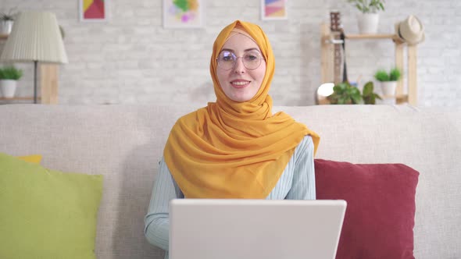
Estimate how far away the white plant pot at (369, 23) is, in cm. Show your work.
Opposite edges: (357, 22), (379, 22)
True span: about 19.9 cm
Span in pixels = 379 - 357 = 22 px
Focal length: about 460 px
Depth = focal length * true span / span in pixels = 460 * 19.9 / 22 = 416.1 cm
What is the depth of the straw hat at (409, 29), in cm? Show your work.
Opposite edges: (403, 19), (419, 43)
True span: about 23.7 cm
Span in pixels = sqrt((419 - 403)^2 + (43 - 19)^2) = 29 px
Depth = focal length * true span / span in pixels = 460 * 23.7 / 29 = 375.9 cm
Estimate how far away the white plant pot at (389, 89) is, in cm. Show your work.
Opposite edges: (380, 85), (397, 85)
True span: about 15.0 cm
Span in pixels = 397 - 380 = 17 px
Depth = focal length * true span / span in pixels = 460 * 15.0 / 17 = 405.9 cm
